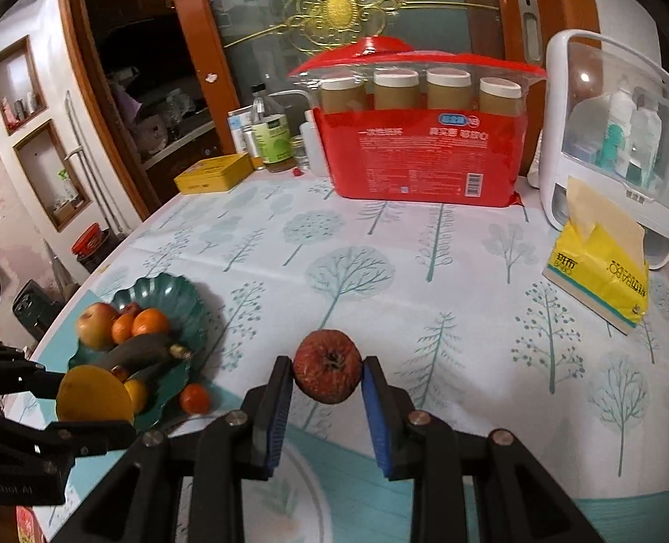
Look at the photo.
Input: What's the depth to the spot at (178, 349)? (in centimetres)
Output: Roughly 24.1 cm from the viewpoint.
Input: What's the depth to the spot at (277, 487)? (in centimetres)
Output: Roughly 16.3 cm from the viewpoint.
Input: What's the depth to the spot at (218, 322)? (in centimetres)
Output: Roughly 29.4 cm from the viewpoint.
